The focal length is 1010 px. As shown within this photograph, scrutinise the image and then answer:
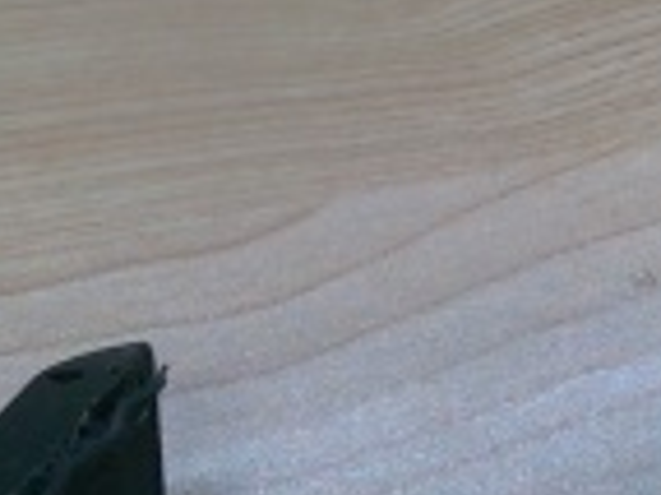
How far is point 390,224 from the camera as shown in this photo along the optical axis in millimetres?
130

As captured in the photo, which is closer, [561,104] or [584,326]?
[584,326]

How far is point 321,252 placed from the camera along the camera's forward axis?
0.13 m

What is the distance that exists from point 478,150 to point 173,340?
0.158ft

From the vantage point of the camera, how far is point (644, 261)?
0.12 metres

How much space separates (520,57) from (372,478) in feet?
0.22

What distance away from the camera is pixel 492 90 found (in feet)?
0.47

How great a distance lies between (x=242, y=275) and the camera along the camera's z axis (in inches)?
4.98

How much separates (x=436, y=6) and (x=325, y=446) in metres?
0.07

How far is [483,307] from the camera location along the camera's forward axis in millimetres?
122

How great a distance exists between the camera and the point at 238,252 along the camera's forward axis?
12.8 cm

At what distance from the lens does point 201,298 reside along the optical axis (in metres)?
0.12

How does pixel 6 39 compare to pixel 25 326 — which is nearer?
pixel 25 326

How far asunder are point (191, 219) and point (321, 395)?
0.03 meters

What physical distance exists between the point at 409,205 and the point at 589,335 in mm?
29

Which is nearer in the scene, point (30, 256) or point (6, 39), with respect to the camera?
point (30, 256)

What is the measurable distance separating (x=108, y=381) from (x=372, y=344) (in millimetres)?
44

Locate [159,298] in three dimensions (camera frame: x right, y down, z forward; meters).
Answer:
(-0.021, 0.006, 0.125)

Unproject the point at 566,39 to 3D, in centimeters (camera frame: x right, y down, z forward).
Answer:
(3.4, -3.0, 14.8)

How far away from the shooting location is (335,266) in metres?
0.13

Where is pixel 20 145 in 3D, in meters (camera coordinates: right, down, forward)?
(-0.042, -0.013, 0.140)
